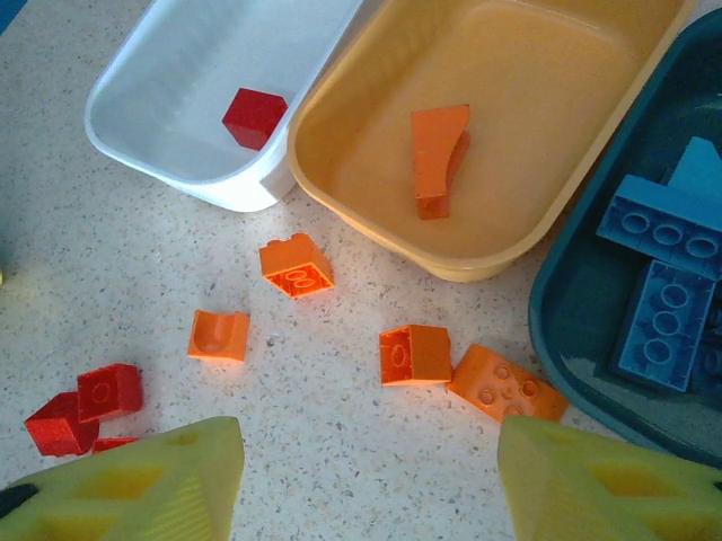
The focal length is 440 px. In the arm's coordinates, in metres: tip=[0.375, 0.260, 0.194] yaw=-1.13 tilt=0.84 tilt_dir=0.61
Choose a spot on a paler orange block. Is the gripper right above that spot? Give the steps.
Paler orange block: at (295, 265)
Going straight down, the gripper lands at: (426, 440)
Gap right in the picture ≈ -0.067 m
Gap up in the picture ≈ 0.097 m
Picture right, in the arm's axes = (cos(yaw), sin(yaw)) = (cos(-1.13), sin(-1.13)) = (0.427, -0.904)
Picture up, in the arm's axes = (-sin(yaw), cos(yaw)) = (0.904, 0.427)
Move = gap right × picture right + gap up × picture up = -0.067 × (0.427, -0.904) + 0.097 × (0.904, 0.427) = (0.059, 0.102) m
Goal = tip + move = (0.375, 0.260) + (0.059, 0.102) = (0.434, 0.362) m
Length of the move = √(0.059² + 0.102²) = 0.118 m
Lined up (within 0.02 m)? 0.118 ≥ 0.02, so no
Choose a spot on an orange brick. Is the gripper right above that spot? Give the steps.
Orange brick: at (500, 388)
Going straight down, the gripper lands at: (426, 440)
Gap right in the picture ≈ 0.043 m
Gap up in the picture ≈ 0.026 m
Picture right, in the arm's axes = (cos(yaw), sin(yaw)) = (cos(-1.13), sin(-1.13)) = (0.427, -0.904)
Picture up, in the arm's axes = (-sin(yaw), cos(yaw)) = (0.904, 0.427)
Move = gap right × picture right + gap up × picture up = 0.043 × (0.427, -0.904) + 0.026 × (0.904, 0.427) = (0.042, -0.028) m
Goal = tip + move = (0.375, 0.260) + (0.042, -0.028) = (0.417, 0.232) m
Length of the move = √(0.042² + (-0.028)²) = 0.050 m
Lined up (within 0.02 m)? 0.050 ≥ 0.02, so no
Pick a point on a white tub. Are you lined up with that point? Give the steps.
White tub: at (156, 106)
Going straight down, the gripper lands at: (426, 440)
Gap right in the picture ≈ -0.203 m
Gap up in the picture ≈ 0.257 m
Picture right, in the arm's axes = (cos(yaw), sin(yaw)) = (cos(-1.13), sin(-1.13)) = (0.427, -0.904)
Picture up, in the arm's axes = (-sin(yaw), cos(yaw)) = (0.904, 0.427)
Move = gap right × picture right + gap up × picture up = -0.203 × (0.427, -0.904) + 0.257 × (0.904, 0.427) = (0.146, 0.293) m
Goal = tip + move = (0.375, 0.260) + (0.146, 0.293) = (0.521, 0.553) m
Length of the move = √(0.146² + 0.293²) = 0.327 m
Lined up (within 0.02 m)? 0.327 ≥ 0.02, so no
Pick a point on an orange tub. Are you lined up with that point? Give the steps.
Orange tub: at (549, 72)
Going straight down, the gripper lands at: (426, 440)
Gap right in the picture ≈ 0.103 m
Gap up in the picture ≈ 0.244 m
Picture right, in the arm's axes = (cos(yaw), sin(yaw)) = (cos(-1.13), sin(-1.13)) = (0.427, -0.904)
Picture up, in the arm's axes = (-sin(yaw), cos(yaw)) = (0.904, 0.427)
Move = gap right × picture right + gap up × picture up = 0.103 × (0.427, -0.904) + 0.244 × (0.904, 0.427) = (0.265, 0.011) m
Goal = tip + move = (0.375, 0.260) + (0.265, 0.011) = (0.640, 0.271) m
Length of the move = √(0.265² + 0.011²) = 0.265 m
Lined up (within 0.02 m)? 0.265 ≥ 0.02, so no
